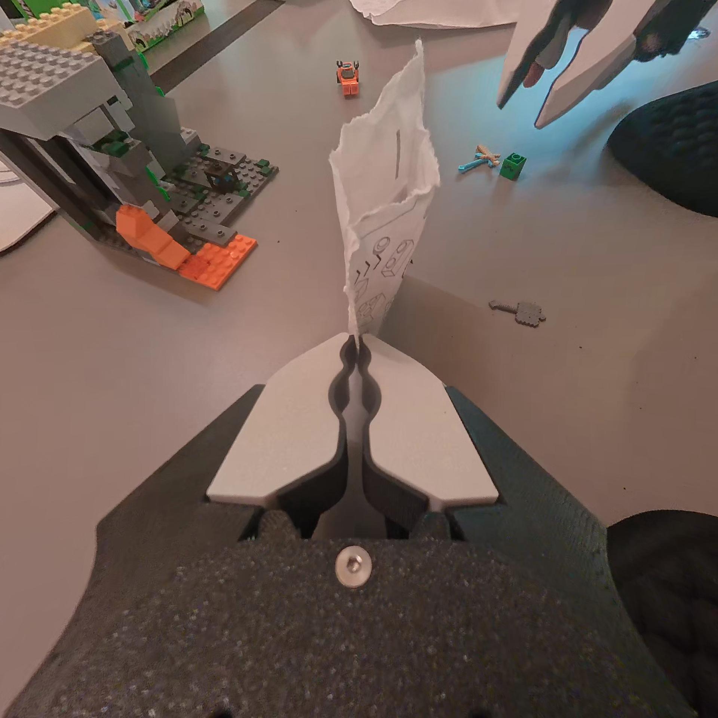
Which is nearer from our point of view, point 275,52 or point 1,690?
point 1,690

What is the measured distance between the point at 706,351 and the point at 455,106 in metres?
0.287

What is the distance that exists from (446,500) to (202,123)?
39.4cm

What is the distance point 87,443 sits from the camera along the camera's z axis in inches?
6.34

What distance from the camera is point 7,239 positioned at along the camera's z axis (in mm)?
230

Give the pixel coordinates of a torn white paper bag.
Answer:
(382, 202)

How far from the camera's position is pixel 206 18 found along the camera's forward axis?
42.1cm

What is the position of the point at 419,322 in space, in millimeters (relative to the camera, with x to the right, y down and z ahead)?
(37, -23, 185)

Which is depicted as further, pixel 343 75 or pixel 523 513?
pixel 343 75

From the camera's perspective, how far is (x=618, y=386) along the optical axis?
16.1cm

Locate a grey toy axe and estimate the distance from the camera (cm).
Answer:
[520,310], 18.3 cm

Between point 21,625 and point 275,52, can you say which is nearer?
point 21,625

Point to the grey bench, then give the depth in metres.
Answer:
(116, 369), 0.181 metres

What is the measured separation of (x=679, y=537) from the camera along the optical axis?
117 mm

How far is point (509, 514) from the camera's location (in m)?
0.061

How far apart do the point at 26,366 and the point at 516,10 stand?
0.587 m

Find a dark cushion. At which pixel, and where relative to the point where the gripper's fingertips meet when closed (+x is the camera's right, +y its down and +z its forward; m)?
(668, 155), offset (0.223, -0.137, 0.073)

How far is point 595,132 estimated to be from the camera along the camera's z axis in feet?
0.852

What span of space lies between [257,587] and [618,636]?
55mm

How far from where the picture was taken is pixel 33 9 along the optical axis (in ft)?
1.073

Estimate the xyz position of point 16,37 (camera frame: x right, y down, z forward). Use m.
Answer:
(-0.183, -0.172, 0.161)

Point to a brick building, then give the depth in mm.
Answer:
(116, 167), 160 mm
